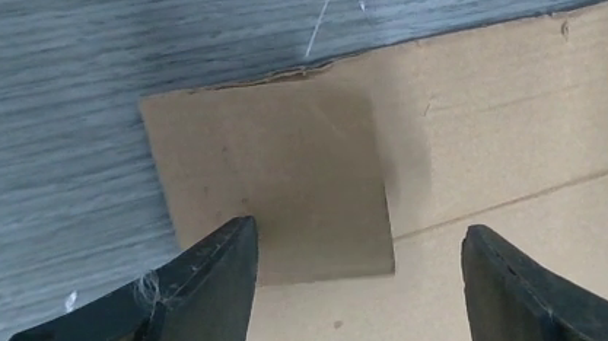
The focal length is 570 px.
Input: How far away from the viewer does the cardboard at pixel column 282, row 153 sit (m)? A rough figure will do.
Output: 0.15 m
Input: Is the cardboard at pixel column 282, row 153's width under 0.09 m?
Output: Yes
